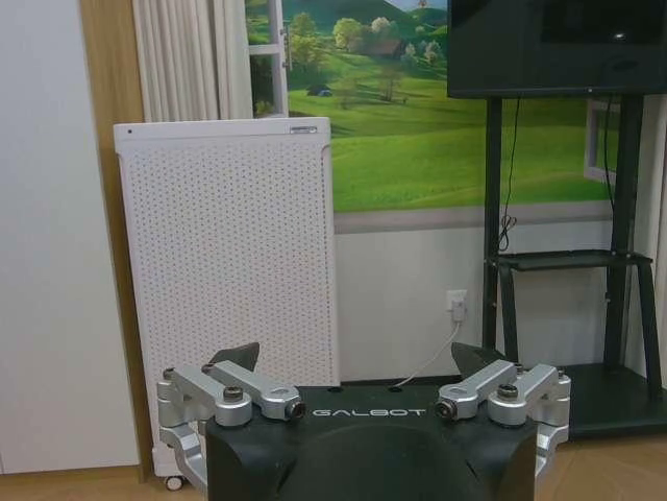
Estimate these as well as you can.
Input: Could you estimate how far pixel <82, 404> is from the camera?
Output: About 117.1 cm.
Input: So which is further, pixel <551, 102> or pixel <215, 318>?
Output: Pixel <551, 102>.
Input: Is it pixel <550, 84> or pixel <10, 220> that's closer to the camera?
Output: Pixel <10, 220>.
